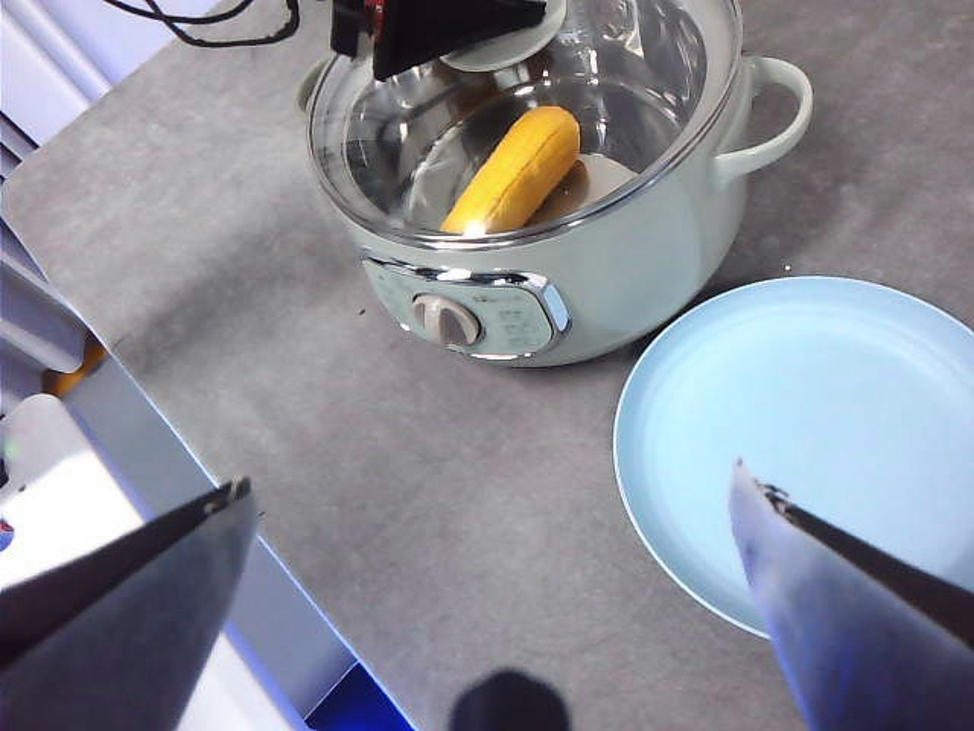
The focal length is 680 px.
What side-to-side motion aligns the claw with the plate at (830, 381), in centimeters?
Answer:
right 18.2
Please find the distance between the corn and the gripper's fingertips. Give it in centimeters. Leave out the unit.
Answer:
31.7
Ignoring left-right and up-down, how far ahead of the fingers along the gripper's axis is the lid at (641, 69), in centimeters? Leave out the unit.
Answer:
35.7
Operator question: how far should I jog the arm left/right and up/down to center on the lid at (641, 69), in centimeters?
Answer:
right 9.1; up 8.8
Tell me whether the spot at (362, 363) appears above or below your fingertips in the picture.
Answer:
above
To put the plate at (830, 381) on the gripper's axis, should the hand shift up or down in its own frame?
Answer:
down
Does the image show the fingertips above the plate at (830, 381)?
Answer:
no
